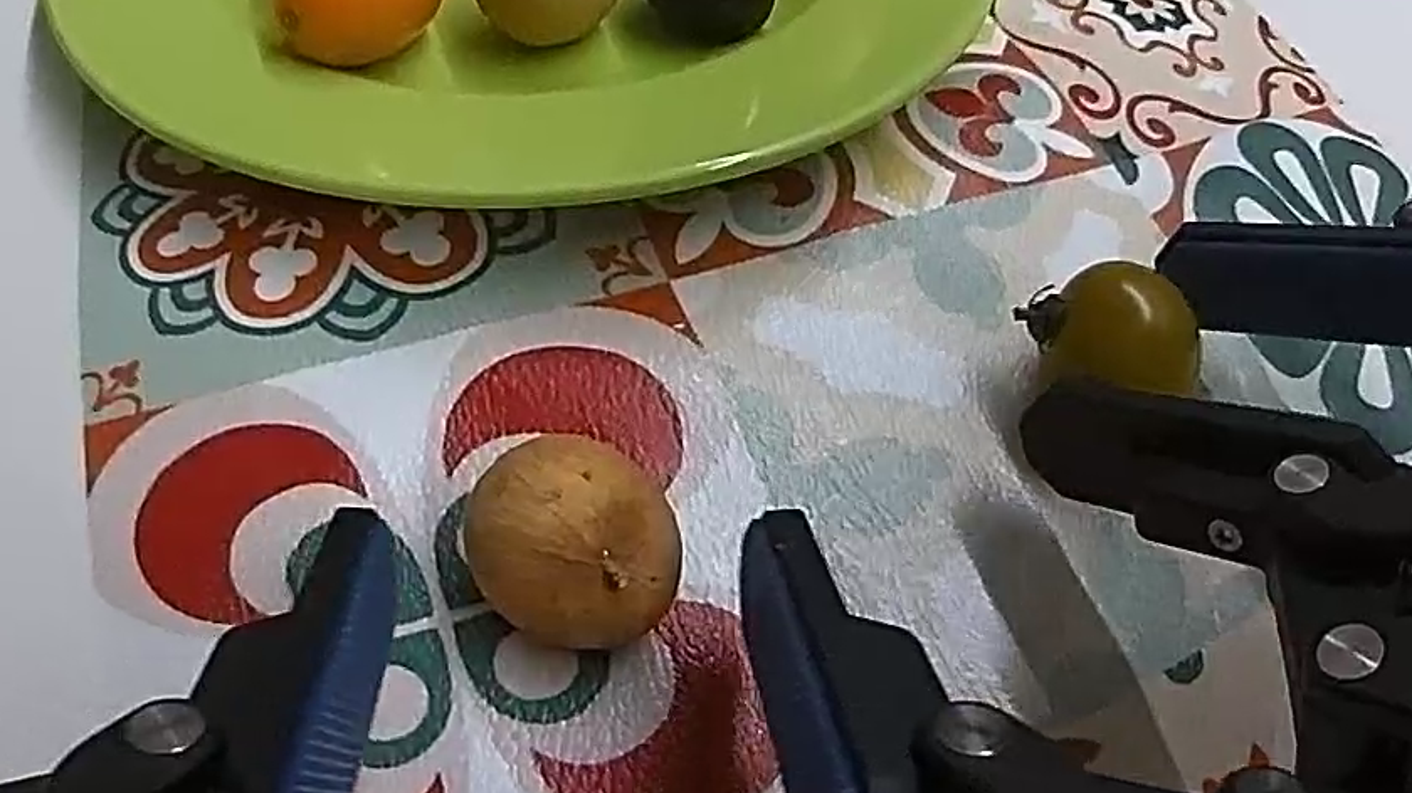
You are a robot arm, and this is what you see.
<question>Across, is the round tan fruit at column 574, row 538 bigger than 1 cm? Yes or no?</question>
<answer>yes</answer>
